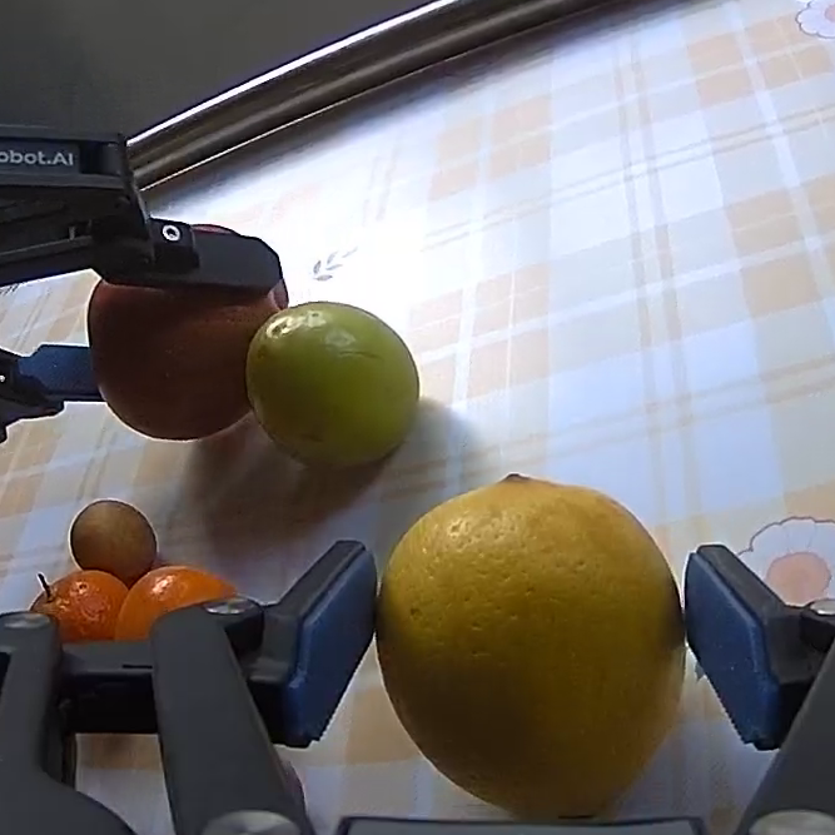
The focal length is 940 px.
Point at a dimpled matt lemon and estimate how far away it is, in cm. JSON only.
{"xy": [531, 609], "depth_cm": 12.1}
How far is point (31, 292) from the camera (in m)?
0.46
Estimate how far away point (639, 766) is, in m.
0.13
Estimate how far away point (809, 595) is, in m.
0.18
